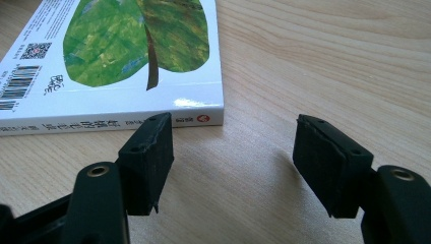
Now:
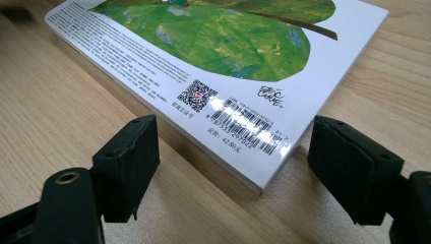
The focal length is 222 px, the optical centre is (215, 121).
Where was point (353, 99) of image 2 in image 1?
[275, 62]
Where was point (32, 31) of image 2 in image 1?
out of view
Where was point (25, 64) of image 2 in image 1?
out of view
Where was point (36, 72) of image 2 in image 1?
out of view
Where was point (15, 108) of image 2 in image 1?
out of view
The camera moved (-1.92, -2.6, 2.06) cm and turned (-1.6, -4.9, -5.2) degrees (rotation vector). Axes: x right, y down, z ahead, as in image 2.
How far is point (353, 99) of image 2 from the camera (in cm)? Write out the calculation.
In image 1: (275, 62)
Lens distortion: small
Corrected for the turn = (275, 62) rotated by (1.6, 4.9, 5.2) degrees = (302, 60)
Shift in x = 302 − 353 = -51 px
Pixels from centre = 302 − 215 = 87 px
Depth = (focal length × move right − pixels from centre × move ahead) / shift = (222 × (-1.92) − 87 × 2.06) / (-51) = (-426.24 − 179.22) / (-51) = -605.46 / (-51) = 11.9 cm
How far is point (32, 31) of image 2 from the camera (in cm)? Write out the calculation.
In image 1: out of view, so can't triangulate
Estimated depth ≈ 15.9 cm
